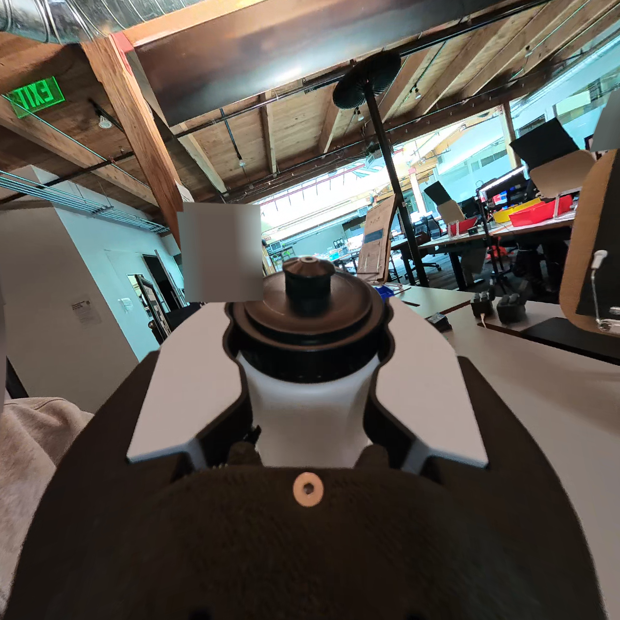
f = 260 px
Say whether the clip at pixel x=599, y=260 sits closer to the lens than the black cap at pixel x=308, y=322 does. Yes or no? no
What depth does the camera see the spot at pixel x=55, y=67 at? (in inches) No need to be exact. About 69 in.
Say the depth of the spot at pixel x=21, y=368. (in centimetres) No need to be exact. 361 cm or so.
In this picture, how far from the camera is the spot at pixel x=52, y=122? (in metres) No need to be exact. I'd say 2.85 m.
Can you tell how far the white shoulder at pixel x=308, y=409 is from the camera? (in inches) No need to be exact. Approximately 4 in.
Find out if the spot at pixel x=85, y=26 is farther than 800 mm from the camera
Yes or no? yes
